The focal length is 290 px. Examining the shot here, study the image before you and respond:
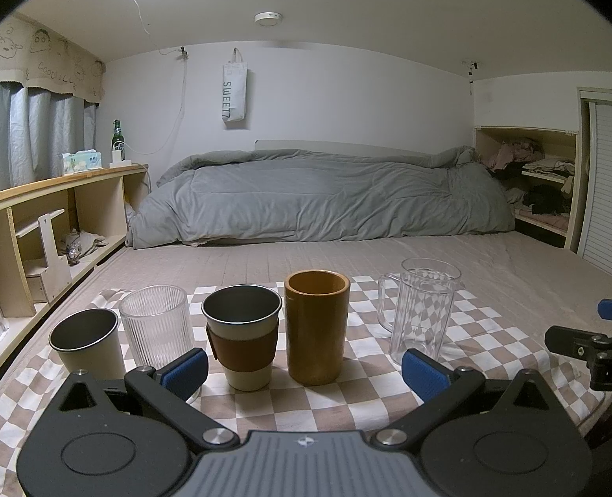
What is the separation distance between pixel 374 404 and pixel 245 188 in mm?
995

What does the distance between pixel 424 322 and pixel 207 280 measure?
0.610 m

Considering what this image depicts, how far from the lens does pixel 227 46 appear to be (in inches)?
47.76

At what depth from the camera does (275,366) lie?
0.345 metres

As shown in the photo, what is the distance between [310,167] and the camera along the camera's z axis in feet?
4.306

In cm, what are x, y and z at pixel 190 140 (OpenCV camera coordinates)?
(-57.2, -55.2, 132.9)

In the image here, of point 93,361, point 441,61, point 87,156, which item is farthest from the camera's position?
point 441,61

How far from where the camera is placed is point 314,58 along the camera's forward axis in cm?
132.1

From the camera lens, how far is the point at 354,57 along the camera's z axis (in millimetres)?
1353

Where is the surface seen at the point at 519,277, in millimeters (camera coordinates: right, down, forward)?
(721, 74, 800)

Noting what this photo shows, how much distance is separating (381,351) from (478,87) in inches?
76.04

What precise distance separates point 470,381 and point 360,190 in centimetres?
124.6

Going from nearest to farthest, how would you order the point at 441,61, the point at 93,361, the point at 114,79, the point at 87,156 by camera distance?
the point at 93,361
the point at 87,156
the point at 114,79
the point at 441,61

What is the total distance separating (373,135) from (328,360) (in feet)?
4.782

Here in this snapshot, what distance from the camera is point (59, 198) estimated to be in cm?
83.0

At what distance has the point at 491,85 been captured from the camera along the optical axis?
1.366 meters

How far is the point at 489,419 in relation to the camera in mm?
55

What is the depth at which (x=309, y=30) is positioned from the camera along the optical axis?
3.735 feet

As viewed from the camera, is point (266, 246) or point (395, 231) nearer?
point (266, 246)

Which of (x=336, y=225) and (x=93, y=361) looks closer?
(x=93, y=361)

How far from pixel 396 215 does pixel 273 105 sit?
814 mm

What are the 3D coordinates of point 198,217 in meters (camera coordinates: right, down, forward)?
(-0.396, -0.120, 1.036)

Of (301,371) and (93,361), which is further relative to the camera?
(301,371)
